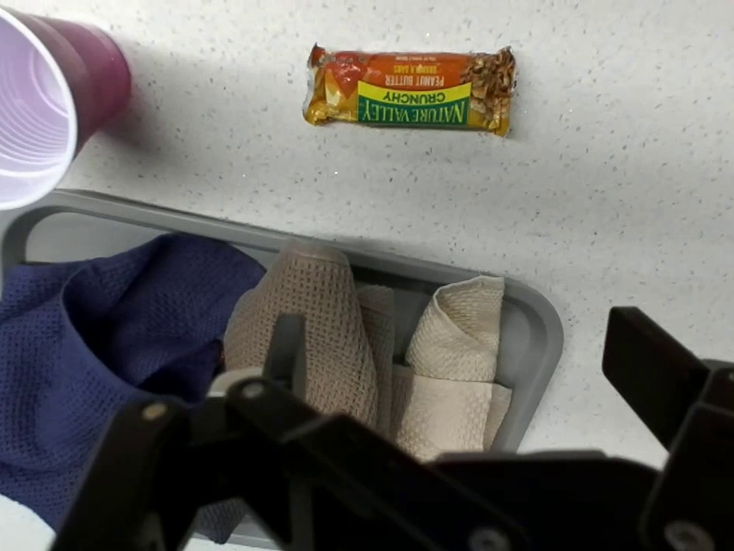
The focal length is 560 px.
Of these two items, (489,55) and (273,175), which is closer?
(489,55)

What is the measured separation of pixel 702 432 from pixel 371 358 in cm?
25.1

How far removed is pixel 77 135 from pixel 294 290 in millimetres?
136

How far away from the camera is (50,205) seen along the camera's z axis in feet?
1.177

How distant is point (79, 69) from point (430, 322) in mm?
260

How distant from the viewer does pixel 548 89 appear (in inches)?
13.94

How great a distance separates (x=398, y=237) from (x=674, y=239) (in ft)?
0.644

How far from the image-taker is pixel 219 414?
0.112 meters

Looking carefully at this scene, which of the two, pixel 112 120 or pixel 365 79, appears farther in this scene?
pixel 112 120

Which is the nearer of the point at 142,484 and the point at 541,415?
the point at 142,484

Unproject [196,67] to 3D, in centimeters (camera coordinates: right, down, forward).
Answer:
(-10.5, -12.8, 33.9)

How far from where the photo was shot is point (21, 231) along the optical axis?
37.3 centimetres

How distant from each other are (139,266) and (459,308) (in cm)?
22.2

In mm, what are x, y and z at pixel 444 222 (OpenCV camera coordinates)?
(54, -37, 392)

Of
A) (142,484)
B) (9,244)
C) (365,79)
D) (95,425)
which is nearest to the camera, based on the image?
(142,484)

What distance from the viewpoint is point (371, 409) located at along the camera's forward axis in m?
0.338

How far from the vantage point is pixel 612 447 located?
1.605ft

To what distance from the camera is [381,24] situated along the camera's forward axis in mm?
333

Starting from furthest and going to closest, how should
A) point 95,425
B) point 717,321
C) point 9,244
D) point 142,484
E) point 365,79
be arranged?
point 717,321 > point 9,244 > point 95,425 > point 365,79 > point 142,484

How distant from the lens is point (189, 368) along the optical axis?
1.316 ft

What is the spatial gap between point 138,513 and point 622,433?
1.585 ft

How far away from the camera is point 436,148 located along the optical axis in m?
0.368

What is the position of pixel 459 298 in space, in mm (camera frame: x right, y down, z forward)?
(65, 16, 397)
